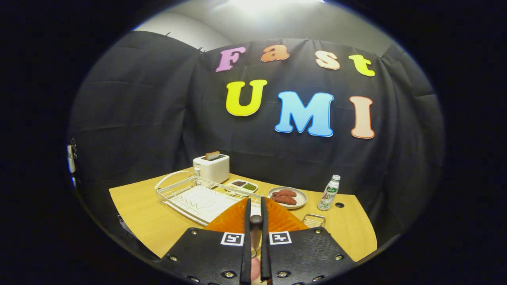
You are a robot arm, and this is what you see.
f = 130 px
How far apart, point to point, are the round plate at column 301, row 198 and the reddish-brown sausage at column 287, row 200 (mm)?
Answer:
90 millimetres
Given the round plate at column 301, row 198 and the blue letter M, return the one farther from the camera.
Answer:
The blue letter M
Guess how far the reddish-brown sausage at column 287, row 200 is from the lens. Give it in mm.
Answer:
522 millimetres
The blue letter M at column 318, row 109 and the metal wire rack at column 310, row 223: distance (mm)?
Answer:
671 millimetres
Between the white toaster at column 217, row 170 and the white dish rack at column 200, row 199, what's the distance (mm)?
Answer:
210 millimetres
